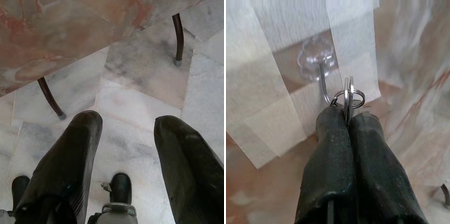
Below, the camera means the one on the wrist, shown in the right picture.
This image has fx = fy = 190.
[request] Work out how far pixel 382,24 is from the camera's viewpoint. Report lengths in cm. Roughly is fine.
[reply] The depth is 12 cm.
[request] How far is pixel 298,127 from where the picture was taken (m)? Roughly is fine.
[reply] 0.12 m or so.
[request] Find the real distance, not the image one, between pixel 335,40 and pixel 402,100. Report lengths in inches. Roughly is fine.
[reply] About 4 in.
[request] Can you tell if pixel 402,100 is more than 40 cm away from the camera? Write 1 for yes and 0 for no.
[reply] 0
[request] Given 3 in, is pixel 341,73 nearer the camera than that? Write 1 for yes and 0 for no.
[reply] 0
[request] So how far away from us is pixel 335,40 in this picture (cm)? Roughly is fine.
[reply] Maybe 11 cm.
